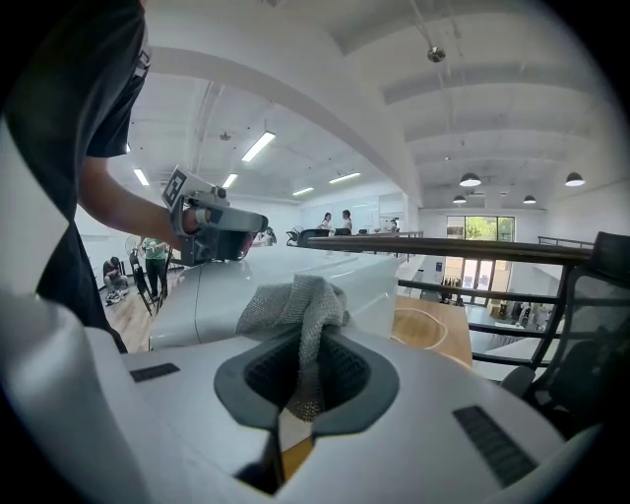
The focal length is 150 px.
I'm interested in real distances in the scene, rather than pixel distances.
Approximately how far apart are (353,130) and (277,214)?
5075 millimetres

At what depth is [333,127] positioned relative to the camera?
1392 mm

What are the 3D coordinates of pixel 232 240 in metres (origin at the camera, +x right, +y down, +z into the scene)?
(-0.138, -0.017, 0.231)

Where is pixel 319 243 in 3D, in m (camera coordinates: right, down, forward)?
(0.032, -0.054, 1.124)

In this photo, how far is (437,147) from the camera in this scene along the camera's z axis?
288.9cm

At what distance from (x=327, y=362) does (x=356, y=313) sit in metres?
0.09

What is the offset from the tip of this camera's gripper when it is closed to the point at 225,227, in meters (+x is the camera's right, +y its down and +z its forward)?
(-0.115, -0.084, 0.078)

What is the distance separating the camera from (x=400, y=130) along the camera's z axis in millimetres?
2669

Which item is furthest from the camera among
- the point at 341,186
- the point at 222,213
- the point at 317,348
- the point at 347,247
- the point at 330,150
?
the point at 341,186

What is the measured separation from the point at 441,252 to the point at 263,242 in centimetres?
579.2

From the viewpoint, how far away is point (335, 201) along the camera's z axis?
18.789ft

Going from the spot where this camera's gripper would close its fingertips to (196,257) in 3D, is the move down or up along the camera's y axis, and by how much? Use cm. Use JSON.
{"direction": "up", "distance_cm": 4.3}

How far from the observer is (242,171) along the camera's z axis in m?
4.57

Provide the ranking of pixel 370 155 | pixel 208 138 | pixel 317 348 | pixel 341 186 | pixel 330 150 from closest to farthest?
pixel 317 348 < pixel 370 155 < pixel 208 138 < pixel 330 150 < pixel 341 186

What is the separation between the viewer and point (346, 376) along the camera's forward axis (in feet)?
0.22

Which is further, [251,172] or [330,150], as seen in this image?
[251,172]

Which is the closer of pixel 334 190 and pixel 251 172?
pixel 251 172

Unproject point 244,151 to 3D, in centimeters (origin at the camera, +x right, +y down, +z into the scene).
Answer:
(-199.5, -282.2, 352.1)

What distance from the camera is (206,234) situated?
211mm

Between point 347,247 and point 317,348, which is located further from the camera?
point 347,247

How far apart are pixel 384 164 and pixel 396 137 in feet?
3.42

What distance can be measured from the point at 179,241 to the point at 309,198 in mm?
6438

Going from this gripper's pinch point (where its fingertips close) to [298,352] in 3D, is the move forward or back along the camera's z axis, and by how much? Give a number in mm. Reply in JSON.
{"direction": "back", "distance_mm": 19}

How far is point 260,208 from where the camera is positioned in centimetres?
580.0

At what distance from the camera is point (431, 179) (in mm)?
4401

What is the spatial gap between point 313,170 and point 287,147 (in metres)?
1.61

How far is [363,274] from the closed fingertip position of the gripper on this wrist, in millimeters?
87
